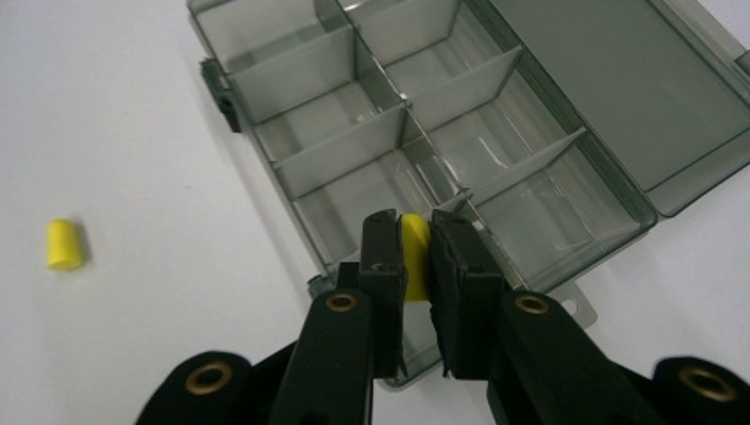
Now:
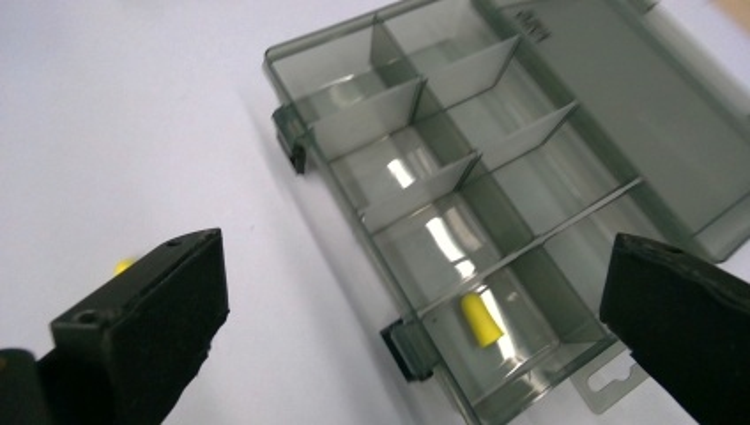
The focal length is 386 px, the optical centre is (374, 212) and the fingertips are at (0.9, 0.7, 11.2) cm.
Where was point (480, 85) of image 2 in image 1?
[431, 35]
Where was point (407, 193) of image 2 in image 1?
[332, 147]
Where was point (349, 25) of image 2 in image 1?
out of view
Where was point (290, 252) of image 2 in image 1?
[225, 212]
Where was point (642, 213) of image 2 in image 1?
[593, 168]
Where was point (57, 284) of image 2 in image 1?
out of view
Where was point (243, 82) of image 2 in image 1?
[183, 40]
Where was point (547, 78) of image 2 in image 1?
[495, 22]
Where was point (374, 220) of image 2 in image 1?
[305, 178]
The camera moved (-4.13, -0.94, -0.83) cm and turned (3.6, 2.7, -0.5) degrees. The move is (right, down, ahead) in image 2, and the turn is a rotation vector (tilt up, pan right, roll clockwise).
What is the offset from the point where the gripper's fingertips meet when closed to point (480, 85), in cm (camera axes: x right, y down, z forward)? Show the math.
Same point in image 1: (431, 35)
Lens distortion: small
Corrected for the turn = (431, 35) rotated by (-3.6, -2.7, 0.5) degrees = (413, 65)
Disparity in x = 413 − 480 = -67 px
Pixels from centre = 413 − 374 = 39 px
Depth = (focal length × move right − pixels from centre × move ahead) ÷ disparity = (386 × (-4.13) − 39 × (-0.83)) ÷ (-67) = (-1594.18 − (-32.37)) ÷ (-67) = -1561.81 ÷ (-67) = 23.3 cm
Right of the camera = (x − centre x) × depth ÷ focal length = (480 − 374) × 23.3 ÷ 386 = 6.4 cm
Down from the camera = (y − centre y) × depth ÷ focal length = (85 − 212) × 23.3 ÷ 386 = -7.7 cm
From the fingertips = (right, down, depth) − fingertips = (6.4, -7.7, 23.3) − (0.9, 0.7, 11.2) = (5.5, -8.4, 12.1) cm
Between the fingers? no
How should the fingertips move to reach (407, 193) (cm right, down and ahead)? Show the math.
Same point in image 1: (332, 147)
Lens distortion: small
Corrected for the turn = (332, 147) rotated by (-3.6, -2.7, 0.5) degrees = (314, 171)
Disparity in x = 314 − 407 = -93 px
Pixels from centre = 314 − 374 = -60 px
Depth = (focal length × move right − pixels from centre × move ahead) ÷ disparity = (386 × (-4.13) − (-60) × (-0.83)) ÷ (-93) = (-1594.18 − 49.8) ÷ (-93) = -1643.98 ÷ (-93) = 17.7 cm
Right of the camera = (x − centre x) × depth ÷ focal length = (407 − 374) × 17.7 ÷ 386 = 1.5 cm
Down from the camera = (y − centre y) × depth ÷ focal length = (193 − 212) × 17.7 ÷ 386 = -0.9 cm
From the fingertips = (right, down, depth) − fingertips = (1.5, -0.9, 17.7) − (0.9, 0.7, 11.2) = (0.6, -1.6, 6.5) cm
Between the fingers? no
